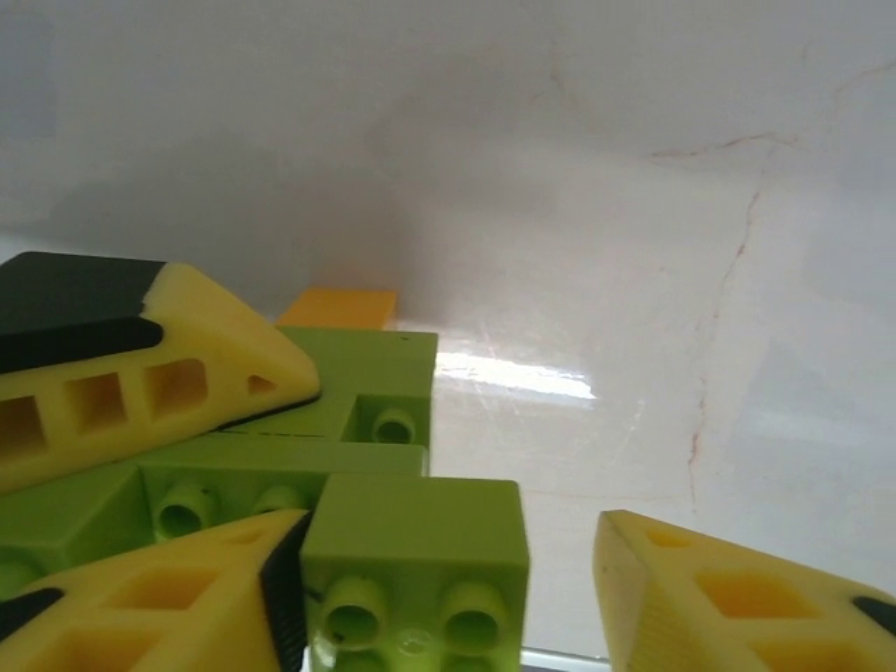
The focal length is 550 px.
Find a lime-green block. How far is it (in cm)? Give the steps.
Position in the image: (415, 563)
Edges: (303, 573), (527, 573)
Apparent span = 527 - 303 = 224 px
Actual span: about 2.9 cm
Depth = focal length * actual span / apparent span = 550 * 2.9 / 224 = 7.1 cm
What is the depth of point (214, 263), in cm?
18.8
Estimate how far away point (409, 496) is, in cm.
8.1
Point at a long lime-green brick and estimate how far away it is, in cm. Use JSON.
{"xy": [374, 371], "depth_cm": 12.4}
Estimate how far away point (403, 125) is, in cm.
16.9
